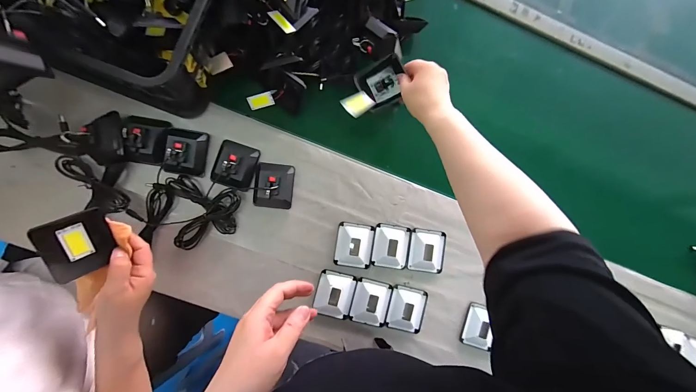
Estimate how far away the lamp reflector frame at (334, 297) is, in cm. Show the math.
Edge pixels: (339, 272), (329, 316)
Real size ~ 7.9 cm
Apparent size = sqrt((339 - 329)**2 + (316 - 272)**2) = 45 px
Focal length ~ 300 px
Depth = focal length * real size / apparent size = 300 * 7.9 / 45 = 52.7 cm
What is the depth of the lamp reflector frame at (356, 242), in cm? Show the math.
Edge pixels: (357, 224), (350, 266)
Real size ~ 7.9 cm
Apparent size = sqrt((357 - 350)**2 + (266 - 224)**2) = 43 px
Depth = focal length * real size / apparent size = 300 * 7.9 / 43 = 55.1 cm
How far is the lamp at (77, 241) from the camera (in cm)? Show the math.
Edge pixels: (40, 258), (109, 226)
Real size ~ 8.9 cm
Apparent size = sqrt((109 - 40)**2 + (258 - 226)**2) = 76 px
Depth = focal length * real size / apparent size = 300 * 8.9 / 76 = 35.1 cm
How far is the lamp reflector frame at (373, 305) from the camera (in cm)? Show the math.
Edge pixels: (375, 281), (365, 323)
Real size ~ 8.1 cm
Apparent size = sqrt((375 - 365)**2 + (323 - 281)**2) = 43 px
Depth = focal length * real size / apparent size = 300 * 8.1 / 43 = 56.5 cm
